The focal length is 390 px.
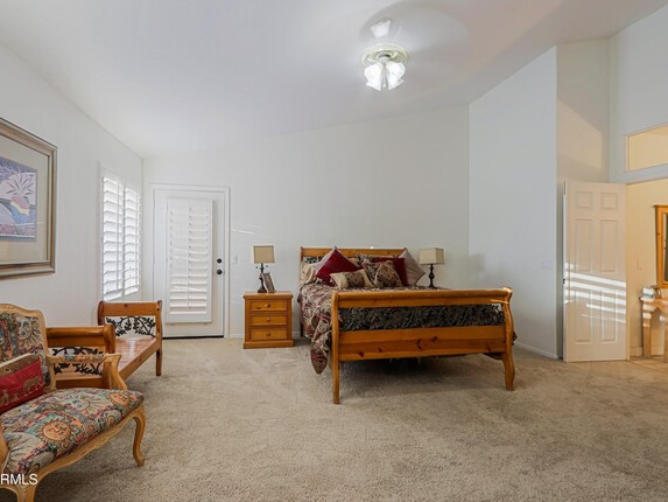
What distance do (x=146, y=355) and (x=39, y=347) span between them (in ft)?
3.86

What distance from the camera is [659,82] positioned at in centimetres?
403

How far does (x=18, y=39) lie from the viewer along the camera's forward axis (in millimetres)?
2373

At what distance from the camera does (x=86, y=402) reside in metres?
1.88

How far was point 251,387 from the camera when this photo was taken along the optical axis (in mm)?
3443

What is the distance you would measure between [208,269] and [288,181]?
5.48 ft

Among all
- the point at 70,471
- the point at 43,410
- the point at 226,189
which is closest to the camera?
the point at 43,410

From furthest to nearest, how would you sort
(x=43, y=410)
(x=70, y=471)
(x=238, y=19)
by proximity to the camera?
1. (x=238, y=19)
2. (x=70, y=471)
3. (x=43, y=410)

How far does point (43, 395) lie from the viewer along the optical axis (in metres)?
1.97

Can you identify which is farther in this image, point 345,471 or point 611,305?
point 611,305

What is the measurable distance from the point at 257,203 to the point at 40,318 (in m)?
3.47

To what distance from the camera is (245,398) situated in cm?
316

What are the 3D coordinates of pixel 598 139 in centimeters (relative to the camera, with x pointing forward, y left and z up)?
(455, -307, 129)

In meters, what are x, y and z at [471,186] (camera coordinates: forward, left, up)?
(6.01, -2.12, 1.00)

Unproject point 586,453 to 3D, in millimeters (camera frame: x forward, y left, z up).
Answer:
(2340, -1511, -1209)

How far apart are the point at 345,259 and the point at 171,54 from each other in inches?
123

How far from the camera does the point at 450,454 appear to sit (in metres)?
2.31

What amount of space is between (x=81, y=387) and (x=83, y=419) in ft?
2.57

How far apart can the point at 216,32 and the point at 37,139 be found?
152cm

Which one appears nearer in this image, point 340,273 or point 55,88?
point 55,88

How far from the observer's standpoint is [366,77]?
3869 mm

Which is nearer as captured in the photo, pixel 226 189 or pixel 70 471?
pixel 70 471

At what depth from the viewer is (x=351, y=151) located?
574 centimetres
